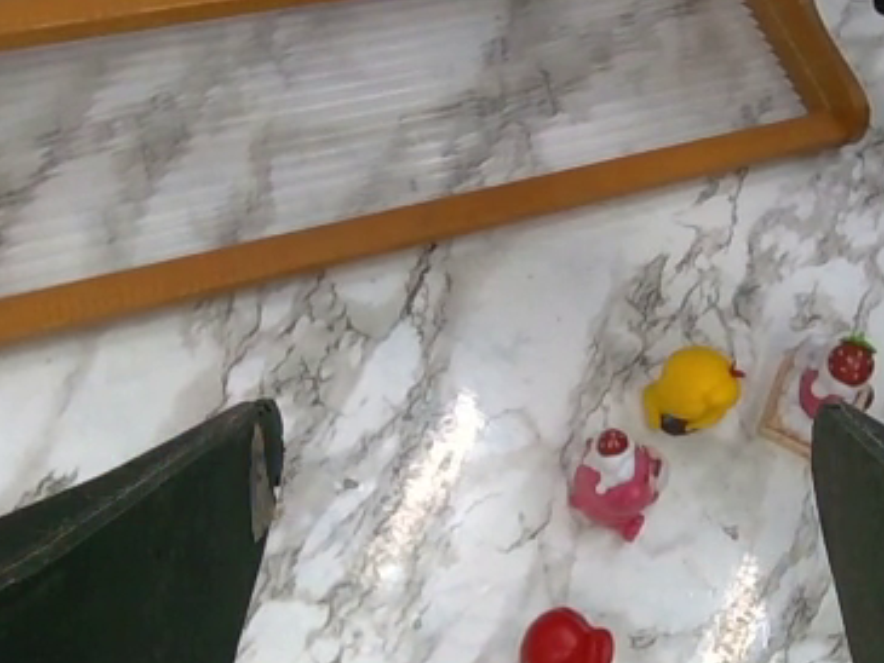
The pink toy at (618,477), left or right of the fingertips, and how much? In mm, please. Roughly is fine. Don't use digits.
right twenty-two millimetres
Measured only along the gripper's pointing direction, how far away from the fingertips is the yellow toy at (693,395)? In mm, please. Roughly is fine. Don't use digits.
one hundred sixty-seven millimetres
can u tell if the yellow toy at (693,395) is left or right of gripper
right
Say how far the tool tip is from the red toy at (563,659). In mm, please. Roughly is fine. Don't use digits.
two hundred fifty-seven millimetres
